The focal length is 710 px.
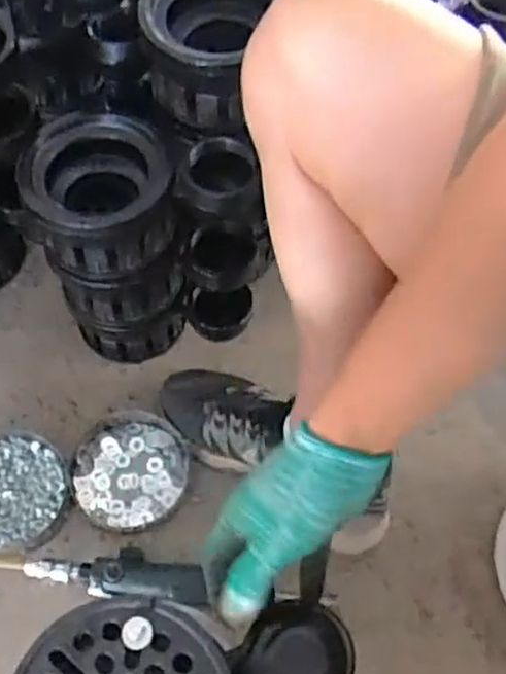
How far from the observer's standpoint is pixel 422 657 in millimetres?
715

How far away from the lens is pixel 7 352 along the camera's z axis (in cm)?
86.8

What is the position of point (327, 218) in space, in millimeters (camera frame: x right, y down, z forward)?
(55, -88, 543)

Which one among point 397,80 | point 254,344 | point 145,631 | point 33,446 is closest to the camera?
point 145,631

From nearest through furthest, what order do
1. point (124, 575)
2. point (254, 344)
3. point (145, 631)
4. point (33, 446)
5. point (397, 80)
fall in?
point (145, 631)
point (397, 80)
point (124, 575)
point (33, 446)
point (254, 344)

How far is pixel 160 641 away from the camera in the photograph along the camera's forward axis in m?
0.43

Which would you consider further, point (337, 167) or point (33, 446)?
point (33, 446)

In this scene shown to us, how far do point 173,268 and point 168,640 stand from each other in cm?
43.1

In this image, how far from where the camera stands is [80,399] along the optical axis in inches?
33.52

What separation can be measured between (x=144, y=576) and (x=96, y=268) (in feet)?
1.03

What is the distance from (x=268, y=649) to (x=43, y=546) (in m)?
0.37

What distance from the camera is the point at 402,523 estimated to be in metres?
0.79

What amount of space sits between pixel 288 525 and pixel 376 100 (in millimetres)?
289

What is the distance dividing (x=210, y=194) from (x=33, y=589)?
0.45 metres

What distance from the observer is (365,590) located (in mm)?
751

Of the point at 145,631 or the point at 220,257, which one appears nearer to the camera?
the point at 145,631

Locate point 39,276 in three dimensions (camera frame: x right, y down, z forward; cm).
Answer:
(-28.2, -7.9, 93.2)

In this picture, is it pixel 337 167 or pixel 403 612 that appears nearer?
pixel 337 167

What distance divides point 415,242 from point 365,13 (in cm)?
16.5

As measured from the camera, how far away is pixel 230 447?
0.76 metres

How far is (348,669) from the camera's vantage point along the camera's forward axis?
1.593 ft

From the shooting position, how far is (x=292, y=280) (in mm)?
561

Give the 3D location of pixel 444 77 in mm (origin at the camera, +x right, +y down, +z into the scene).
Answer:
(126, -171, 487)
